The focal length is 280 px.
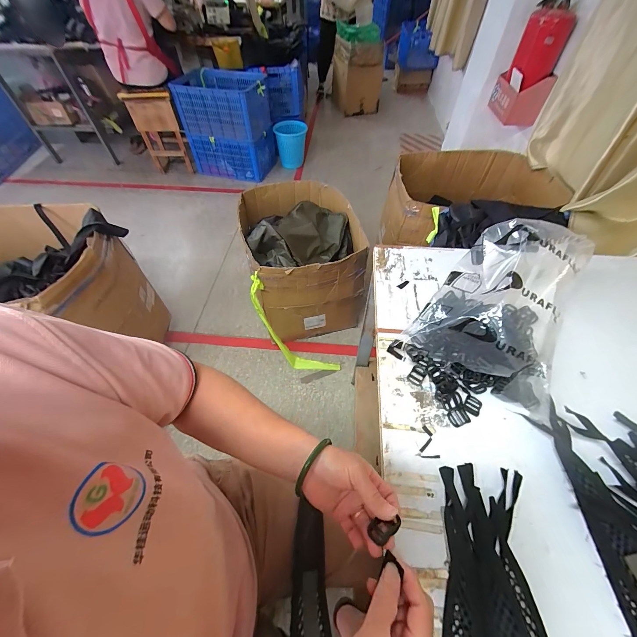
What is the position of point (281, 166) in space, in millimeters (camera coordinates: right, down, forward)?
(-296, -1232, 2287)

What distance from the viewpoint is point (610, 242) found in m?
0.899

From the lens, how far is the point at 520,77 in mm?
1301

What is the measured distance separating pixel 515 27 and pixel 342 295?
1.501 m

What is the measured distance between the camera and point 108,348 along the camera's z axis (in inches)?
9.60

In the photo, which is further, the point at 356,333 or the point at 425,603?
the point at 356,333

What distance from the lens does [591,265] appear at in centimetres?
64.3

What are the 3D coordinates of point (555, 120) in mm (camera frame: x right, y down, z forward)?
(982, -820, 1175)

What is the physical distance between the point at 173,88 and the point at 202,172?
1.805 feet

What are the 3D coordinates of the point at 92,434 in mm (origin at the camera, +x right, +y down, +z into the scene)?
(-158, 82, 198)

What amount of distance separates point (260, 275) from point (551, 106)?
1401 millimetres

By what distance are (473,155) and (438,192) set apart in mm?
226

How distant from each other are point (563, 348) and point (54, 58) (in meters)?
3.024

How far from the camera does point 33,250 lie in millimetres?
990

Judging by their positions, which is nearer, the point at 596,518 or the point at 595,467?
the point at 596,518

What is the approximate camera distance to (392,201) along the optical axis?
4.499 ft

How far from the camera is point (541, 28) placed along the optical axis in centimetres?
123.2

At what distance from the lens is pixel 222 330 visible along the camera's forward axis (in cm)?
146.6

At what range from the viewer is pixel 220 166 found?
2.121 metres

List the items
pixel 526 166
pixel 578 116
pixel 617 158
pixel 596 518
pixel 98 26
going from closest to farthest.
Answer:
pixel 596 518
pixel 617 158
pixel 578 116
pixel 526 166
pixel 98 26

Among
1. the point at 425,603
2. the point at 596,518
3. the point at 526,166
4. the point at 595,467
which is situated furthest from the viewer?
the point at 526,166

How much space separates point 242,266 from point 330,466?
5.150ft

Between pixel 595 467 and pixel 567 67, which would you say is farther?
pixel 567 67
